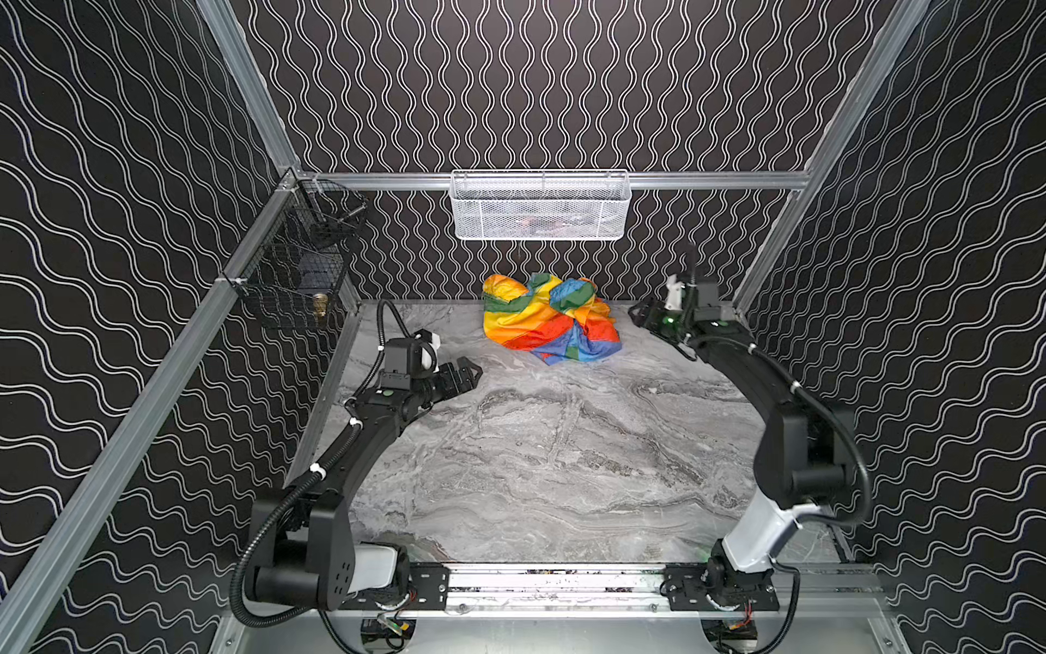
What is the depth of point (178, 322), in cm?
63.5
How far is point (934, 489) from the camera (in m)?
0.649
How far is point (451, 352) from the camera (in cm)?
110.4
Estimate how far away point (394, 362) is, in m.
0.670
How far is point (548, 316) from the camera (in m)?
1.110
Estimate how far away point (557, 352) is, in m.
1.082
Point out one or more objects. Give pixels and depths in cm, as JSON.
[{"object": "small brass object", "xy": [319, 299], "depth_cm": 82.7}, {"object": "white wire mesh basket", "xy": [536, 205], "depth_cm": 61.6}, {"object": "black wire basket", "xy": [290, 278], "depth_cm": 94.5}]
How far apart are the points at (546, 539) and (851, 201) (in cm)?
93.3
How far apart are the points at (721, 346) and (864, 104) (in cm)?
62.1
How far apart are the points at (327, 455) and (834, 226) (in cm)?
107.1
